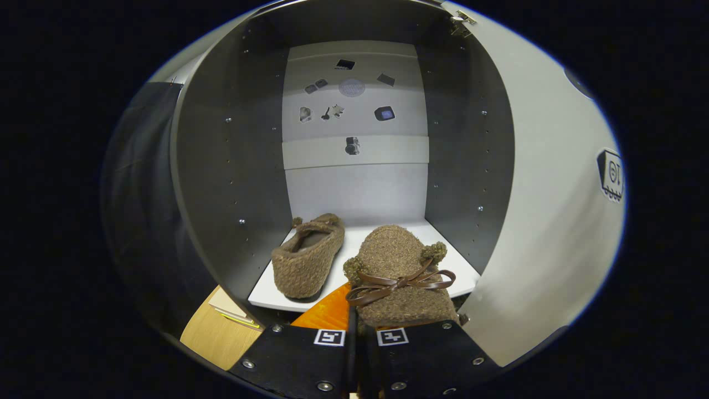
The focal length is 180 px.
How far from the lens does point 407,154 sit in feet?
1.284

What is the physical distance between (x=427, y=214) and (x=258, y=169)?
38.8 centimetres

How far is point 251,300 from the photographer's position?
18.6 centimetres

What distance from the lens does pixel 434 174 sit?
373mm

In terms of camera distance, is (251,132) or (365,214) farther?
(365,214)

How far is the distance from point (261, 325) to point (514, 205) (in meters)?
0.387

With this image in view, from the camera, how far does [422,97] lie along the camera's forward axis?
0.345m

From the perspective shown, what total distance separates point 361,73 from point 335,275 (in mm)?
488

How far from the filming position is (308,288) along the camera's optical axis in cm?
17.9

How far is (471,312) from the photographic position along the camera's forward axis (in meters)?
0.183

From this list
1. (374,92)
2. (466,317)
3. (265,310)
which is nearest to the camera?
(466,317)

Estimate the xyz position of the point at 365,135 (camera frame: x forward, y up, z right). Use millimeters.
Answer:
(375, 182, 15)

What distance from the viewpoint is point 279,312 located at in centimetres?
26.1

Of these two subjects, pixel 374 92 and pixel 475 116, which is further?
pixel 374 92

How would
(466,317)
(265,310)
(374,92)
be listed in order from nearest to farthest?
1. (466,317)
2. (265,310)
3. (374,92)

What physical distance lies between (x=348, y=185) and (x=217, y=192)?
287mm

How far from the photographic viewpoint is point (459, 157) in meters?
0.267

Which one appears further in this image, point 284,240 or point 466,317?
point 284,240

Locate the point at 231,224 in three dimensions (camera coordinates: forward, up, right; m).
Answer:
(0.191, -0.026, -0.165)

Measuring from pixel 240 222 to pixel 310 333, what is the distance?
0.213m

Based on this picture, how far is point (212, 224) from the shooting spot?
0.506 feet

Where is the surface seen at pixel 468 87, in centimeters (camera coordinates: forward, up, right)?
(18.2, 21.5, 17.1)

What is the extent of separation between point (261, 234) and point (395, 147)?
1.123 ft
